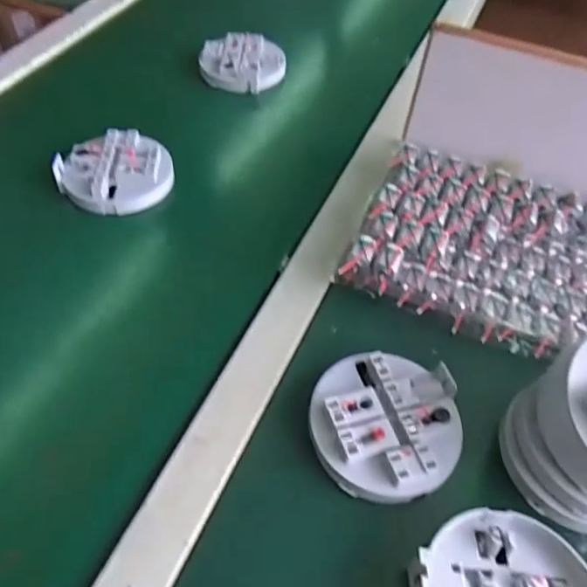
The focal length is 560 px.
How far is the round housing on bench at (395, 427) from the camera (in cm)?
38.8
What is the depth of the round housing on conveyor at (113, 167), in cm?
54.6
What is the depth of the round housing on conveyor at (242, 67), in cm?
68.7
